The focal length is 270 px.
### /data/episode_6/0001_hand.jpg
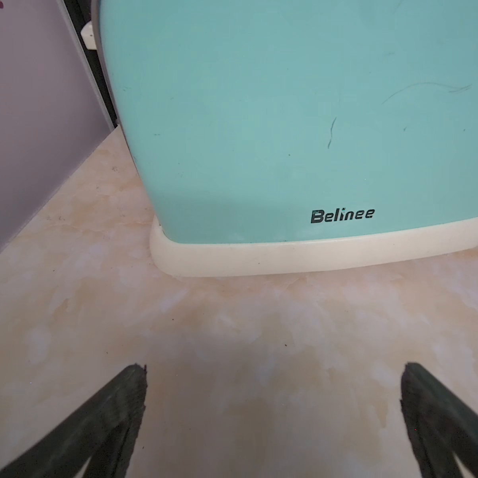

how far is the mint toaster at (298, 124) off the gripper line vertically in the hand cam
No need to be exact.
up by 0.07 m
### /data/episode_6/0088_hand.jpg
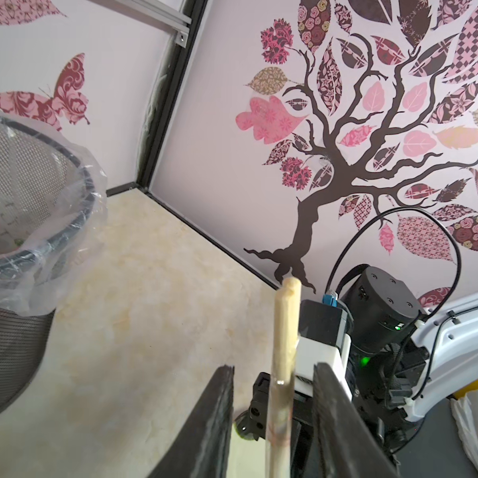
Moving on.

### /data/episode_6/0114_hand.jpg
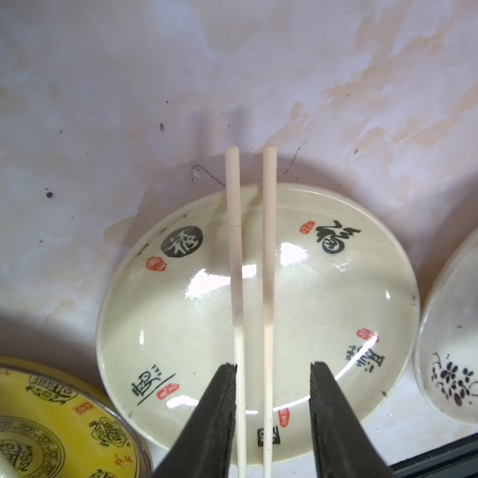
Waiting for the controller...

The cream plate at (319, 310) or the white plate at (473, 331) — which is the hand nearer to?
the cream plate
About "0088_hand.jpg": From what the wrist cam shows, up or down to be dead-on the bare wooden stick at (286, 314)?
up
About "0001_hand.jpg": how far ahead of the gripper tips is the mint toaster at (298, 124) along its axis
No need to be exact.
about 0.08 m
